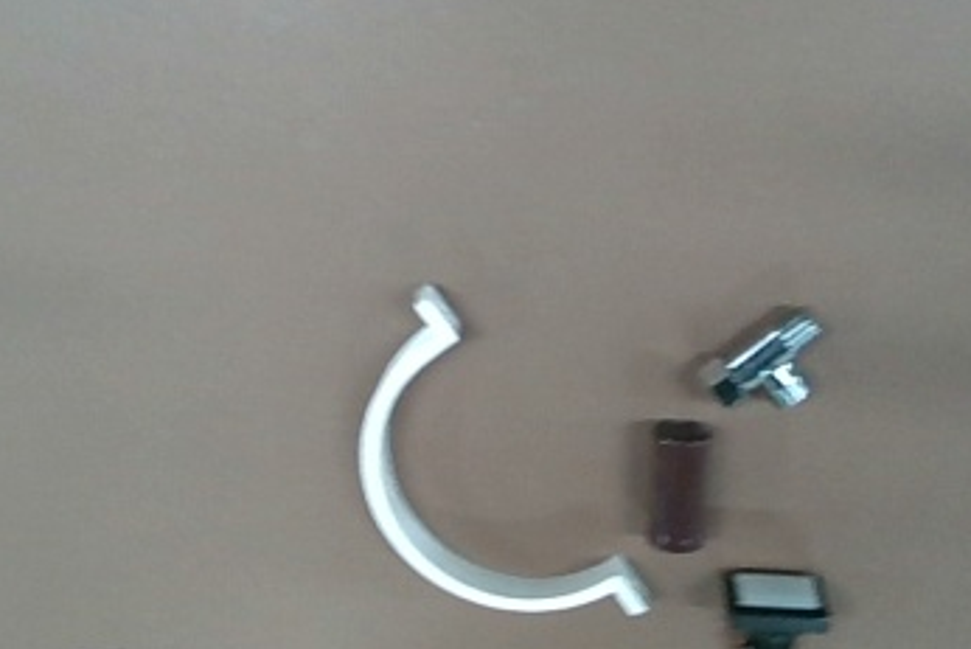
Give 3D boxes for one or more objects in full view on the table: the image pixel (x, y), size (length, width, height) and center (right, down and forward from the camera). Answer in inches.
1. dark brown cylinder: [680, 448]; [2.5, 1.1, 1.0]; [3.9, 3.1, 21.5] in
2. white curved plastic hook: [618, 580]; [7.7, 3.9, 0.8]; [-0.3, 3.3, 22.1] in

